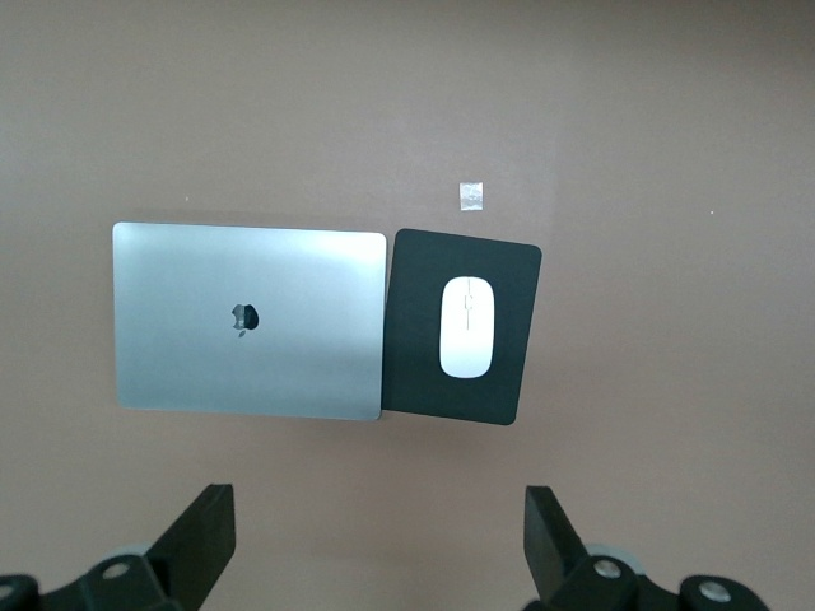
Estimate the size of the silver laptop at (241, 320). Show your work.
Actual size ≈ 30.1 cm
Edges: (115, 315), (382, 326)
Size in the image = sqrt((382 - 115)^2 + (326 - 315)^2) = 267 px
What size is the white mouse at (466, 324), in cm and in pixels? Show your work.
Actual size ≈ 11.4 cm
Edges: (466, 276), (466, 377)
Size in the image = 377 - 276 = 101 px
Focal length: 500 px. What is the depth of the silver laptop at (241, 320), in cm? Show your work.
Distance = focal length * actual size / size in the image = 500 * 30.1 / 267 = 56.4 cm
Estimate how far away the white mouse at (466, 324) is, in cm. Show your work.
Distance = focal length * actual size / size in the image = 500 * 11.4 / 101 = 56.4 cm
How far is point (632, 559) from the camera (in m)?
0.582
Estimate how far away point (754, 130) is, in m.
0.527
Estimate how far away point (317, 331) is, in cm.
54.6
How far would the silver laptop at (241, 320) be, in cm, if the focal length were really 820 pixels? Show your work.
Distance = focal length * actual size / size in the image = 820 * 30.1 / 267 = 92.4 cm
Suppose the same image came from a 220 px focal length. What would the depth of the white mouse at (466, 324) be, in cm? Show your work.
Distance = focal length * actual size / size in the image = 220 * 11.4 / 101 = 24.8 cm
